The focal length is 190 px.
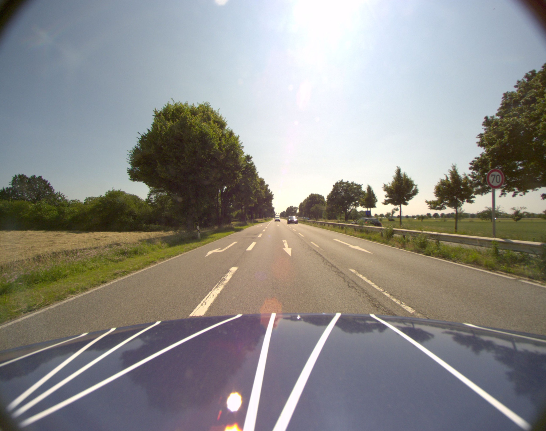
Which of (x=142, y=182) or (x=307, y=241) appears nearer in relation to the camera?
(x=307, y=241)

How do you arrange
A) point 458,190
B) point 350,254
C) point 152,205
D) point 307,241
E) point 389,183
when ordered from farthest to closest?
1. point 152,205
2. point 389,183
3. point 458,190
4. point 307,241
5. point 350,254

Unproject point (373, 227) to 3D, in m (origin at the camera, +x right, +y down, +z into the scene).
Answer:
(7.38, 0.74, 14.23)

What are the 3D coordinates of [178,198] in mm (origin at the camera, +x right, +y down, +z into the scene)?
(-8819, -1791, 17779)

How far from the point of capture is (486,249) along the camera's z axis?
5.73 m

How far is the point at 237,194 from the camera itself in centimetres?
3014

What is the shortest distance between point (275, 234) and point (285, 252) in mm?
9090

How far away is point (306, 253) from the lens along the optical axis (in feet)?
28.8

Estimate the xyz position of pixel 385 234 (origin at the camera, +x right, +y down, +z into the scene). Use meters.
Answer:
(5.99, 0.94, 10.35)

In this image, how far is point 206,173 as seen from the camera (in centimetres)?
1639

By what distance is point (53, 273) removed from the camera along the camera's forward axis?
215 inches

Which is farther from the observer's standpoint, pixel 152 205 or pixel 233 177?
pixel 152 205

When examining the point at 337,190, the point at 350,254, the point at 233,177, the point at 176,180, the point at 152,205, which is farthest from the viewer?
the point at 337,190

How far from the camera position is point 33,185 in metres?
52.5

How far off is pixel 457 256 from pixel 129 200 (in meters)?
49.4

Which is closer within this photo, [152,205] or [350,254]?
[350,254]

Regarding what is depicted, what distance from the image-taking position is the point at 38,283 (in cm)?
507

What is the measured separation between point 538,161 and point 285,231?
1983cm

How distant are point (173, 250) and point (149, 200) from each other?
44.9 meters

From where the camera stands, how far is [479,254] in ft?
21.7

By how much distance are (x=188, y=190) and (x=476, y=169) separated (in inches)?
1032

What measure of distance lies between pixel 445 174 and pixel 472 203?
178 inches

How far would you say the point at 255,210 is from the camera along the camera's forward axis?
5931 cm
